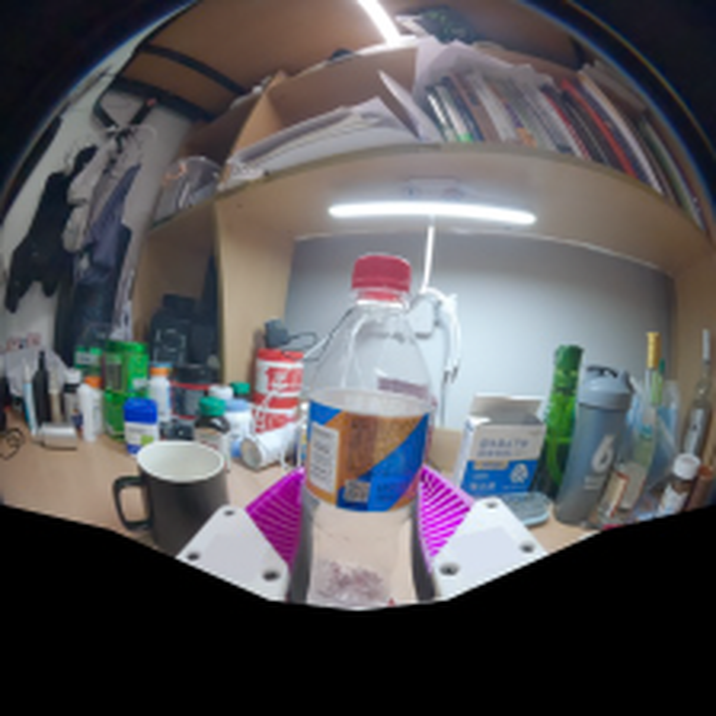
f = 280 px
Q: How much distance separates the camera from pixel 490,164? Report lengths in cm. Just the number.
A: 25.5
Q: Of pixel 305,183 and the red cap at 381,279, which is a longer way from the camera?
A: pixel 305,183
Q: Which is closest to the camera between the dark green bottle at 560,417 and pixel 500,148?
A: pixel 500,148
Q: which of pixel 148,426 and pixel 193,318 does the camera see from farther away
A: pixel 193,318
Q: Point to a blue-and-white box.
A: 503,445
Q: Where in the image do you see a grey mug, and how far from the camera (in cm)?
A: 177,490, 16.0 centimeters
